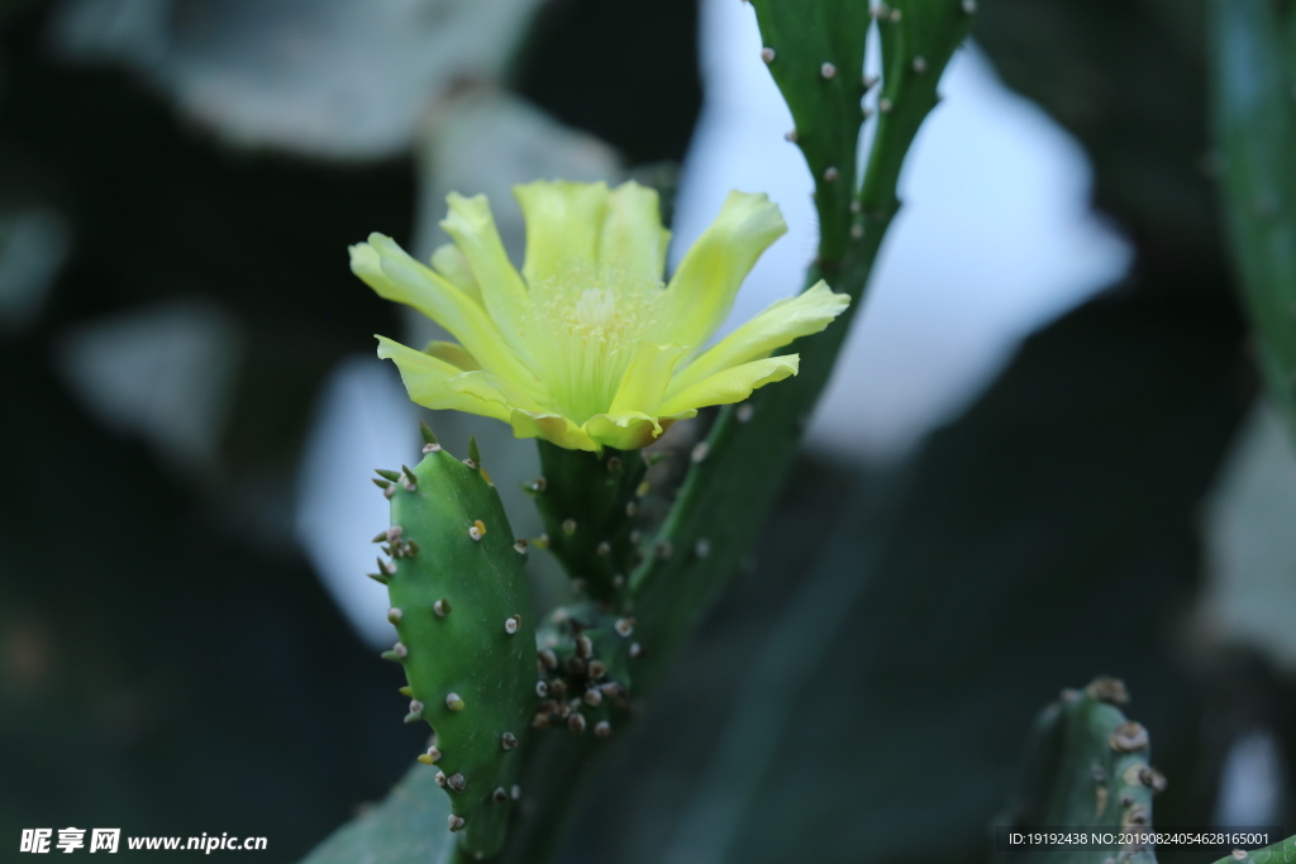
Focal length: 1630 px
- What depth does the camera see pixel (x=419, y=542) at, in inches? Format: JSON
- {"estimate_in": 7.7}
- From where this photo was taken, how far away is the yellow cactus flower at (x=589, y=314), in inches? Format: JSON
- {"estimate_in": 8.6}
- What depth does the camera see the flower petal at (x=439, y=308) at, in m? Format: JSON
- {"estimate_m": 0.207}
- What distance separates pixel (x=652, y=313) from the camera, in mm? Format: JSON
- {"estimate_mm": 225}
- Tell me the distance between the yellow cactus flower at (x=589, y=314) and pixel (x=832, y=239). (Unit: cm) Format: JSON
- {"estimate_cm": 4.2}
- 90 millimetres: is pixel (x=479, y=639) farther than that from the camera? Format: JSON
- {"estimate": true}
